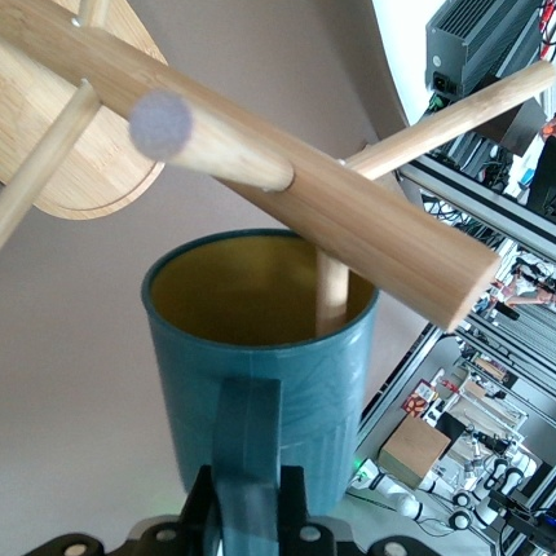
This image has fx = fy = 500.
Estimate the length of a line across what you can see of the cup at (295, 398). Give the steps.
Real size ~ 6.8 cm
Endpoints: (169, 426), (364, 384)
Size in pixels = sqrt((364 - 169)**2 + (426 - 384)**2) = 199 px
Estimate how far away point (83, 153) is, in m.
0.35
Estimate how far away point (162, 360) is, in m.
0.16
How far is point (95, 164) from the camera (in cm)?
36.0
